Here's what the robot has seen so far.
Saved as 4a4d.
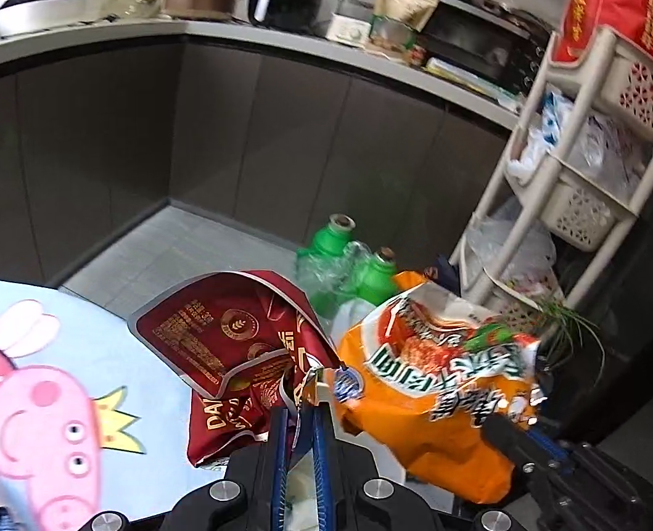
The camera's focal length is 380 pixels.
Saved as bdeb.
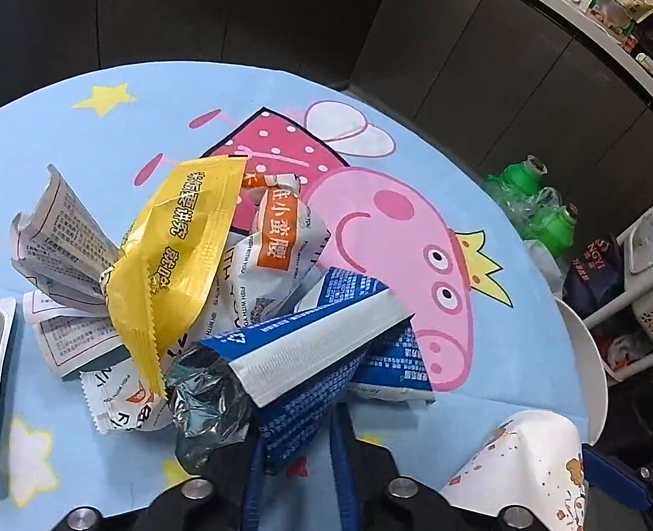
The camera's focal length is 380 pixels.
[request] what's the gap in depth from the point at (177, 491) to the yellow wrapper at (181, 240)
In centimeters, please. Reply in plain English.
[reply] Depth difference is 7.6 cm.
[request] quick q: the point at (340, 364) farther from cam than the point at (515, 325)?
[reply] Nope.
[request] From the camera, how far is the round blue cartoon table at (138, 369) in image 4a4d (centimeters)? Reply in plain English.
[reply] The depth is 28.1 cm.
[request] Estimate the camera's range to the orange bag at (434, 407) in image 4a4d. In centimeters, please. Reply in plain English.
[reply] Depth: 19.5 cm.
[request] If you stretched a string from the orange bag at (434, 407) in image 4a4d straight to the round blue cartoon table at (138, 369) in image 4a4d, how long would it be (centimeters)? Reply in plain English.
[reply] Around 23.6 cm, point to point.
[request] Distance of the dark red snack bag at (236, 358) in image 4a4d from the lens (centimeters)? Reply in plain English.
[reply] It's roughly 13.6 cm from the lens.
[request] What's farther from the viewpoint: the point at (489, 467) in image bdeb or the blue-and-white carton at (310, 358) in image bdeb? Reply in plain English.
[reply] The point at (489, 467) in image bdeb, by depth.
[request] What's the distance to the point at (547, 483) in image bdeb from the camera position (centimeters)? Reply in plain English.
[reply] 11.8 cm.
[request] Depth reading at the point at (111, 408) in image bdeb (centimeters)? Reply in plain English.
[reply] Somewhere near 12.7 cm.
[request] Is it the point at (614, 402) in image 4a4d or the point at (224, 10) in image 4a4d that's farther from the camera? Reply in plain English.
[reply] I'd go with the point at (224, 10) in image 4a4d.
